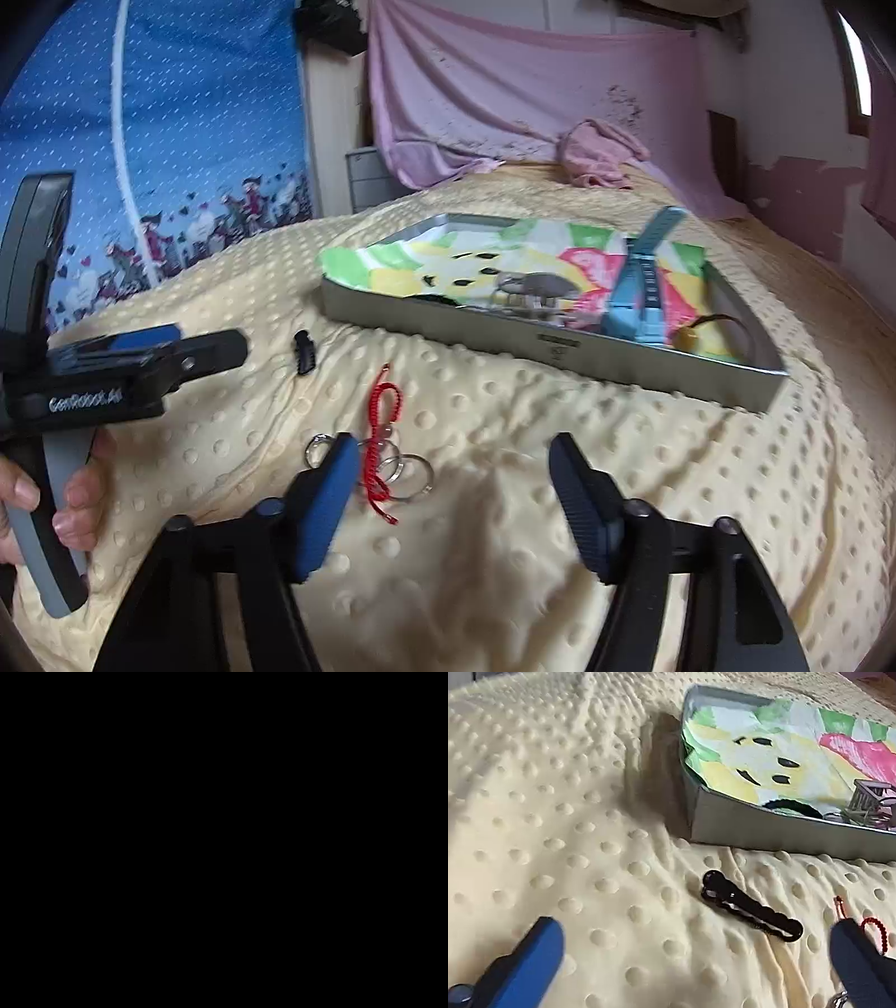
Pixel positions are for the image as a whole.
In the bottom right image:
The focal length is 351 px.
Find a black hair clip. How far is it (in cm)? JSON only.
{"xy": [751, 914], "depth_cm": 16.3}
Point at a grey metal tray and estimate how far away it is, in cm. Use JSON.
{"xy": [816, 836], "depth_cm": 20.4}
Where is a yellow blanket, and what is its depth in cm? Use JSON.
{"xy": [476, 827], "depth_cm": 14.7}
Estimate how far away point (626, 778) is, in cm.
24.2
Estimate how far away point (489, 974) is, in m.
0.070
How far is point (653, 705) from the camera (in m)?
0.376
